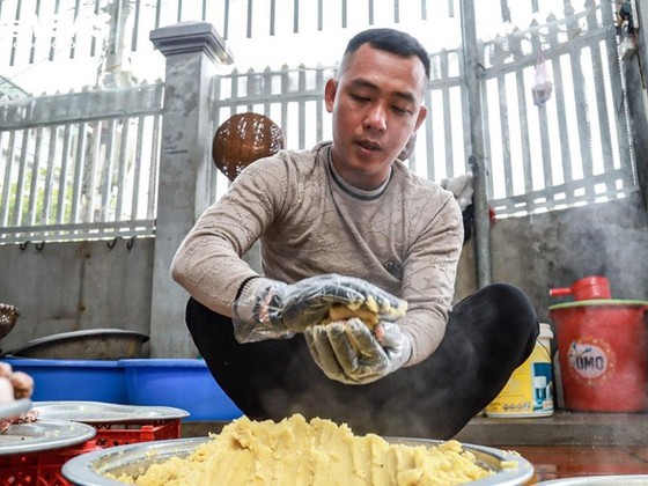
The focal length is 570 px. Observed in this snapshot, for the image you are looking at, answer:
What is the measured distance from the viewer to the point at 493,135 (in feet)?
13.4

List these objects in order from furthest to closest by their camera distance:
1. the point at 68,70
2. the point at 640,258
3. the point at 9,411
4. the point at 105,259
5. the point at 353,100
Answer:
1. the point at 68,70
2. the point at 105,259
3. the point at 640,258
4. the point at 353,100
5. the point at 9,411

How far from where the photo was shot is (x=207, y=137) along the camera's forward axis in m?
4.55

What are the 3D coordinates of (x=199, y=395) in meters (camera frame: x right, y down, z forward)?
(-0.66, 0.81, 3.06)

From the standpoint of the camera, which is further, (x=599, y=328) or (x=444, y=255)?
(x=599, y=328)

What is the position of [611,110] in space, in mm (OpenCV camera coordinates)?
(1784, -822, 3579)

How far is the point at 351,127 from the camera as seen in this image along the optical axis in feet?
5.33

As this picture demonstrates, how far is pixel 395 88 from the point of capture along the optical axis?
5.20 feet

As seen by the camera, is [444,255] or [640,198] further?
[640,198]

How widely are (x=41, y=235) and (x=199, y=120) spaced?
1.58 metres

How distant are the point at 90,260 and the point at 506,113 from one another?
327 centimetres

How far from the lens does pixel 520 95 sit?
3981 mm

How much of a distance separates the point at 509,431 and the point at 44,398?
2425 millimetres

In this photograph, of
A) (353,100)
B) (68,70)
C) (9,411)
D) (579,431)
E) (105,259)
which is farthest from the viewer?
(68,70)

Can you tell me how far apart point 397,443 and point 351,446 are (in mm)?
174

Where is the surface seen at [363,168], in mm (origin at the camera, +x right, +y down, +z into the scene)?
(117, -219, 1686)

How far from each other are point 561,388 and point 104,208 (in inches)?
140

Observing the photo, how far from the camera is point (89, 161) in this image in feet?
15.4

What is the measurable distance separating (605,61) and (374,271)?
9.04 ft

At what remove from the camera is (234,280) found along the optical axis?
1.25 m

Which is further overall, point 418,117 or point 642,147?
point 642,147

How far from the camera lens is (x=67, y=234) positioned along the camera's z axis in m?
4.55

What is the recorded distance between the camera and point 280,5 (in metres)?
5.03
